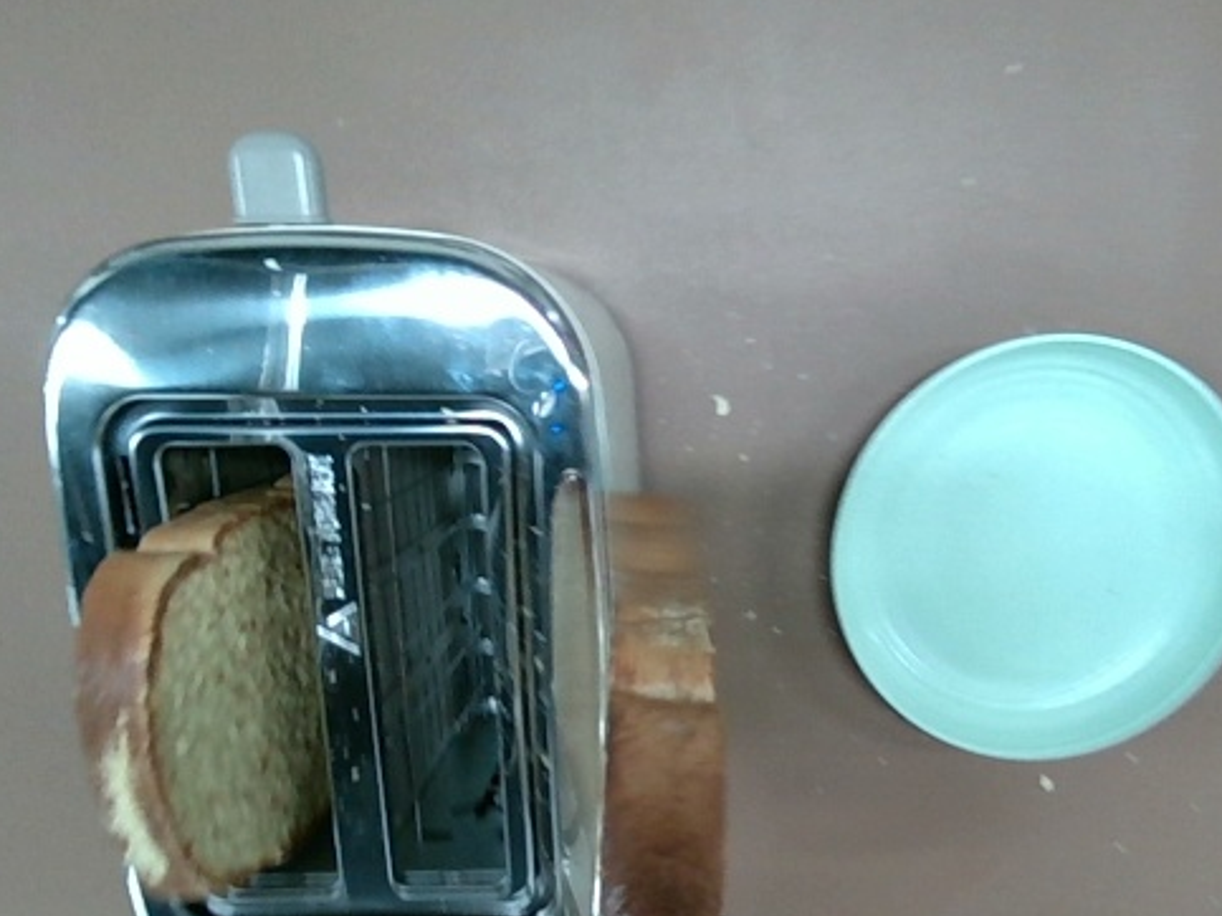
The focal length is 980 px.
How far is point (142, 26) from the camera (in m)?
0.395
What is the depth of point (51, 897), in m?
0.499
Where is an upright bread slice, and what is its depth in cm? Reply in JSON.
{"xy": [661, 719], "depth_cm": 14.0}
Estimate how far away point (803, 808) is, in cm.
50.1
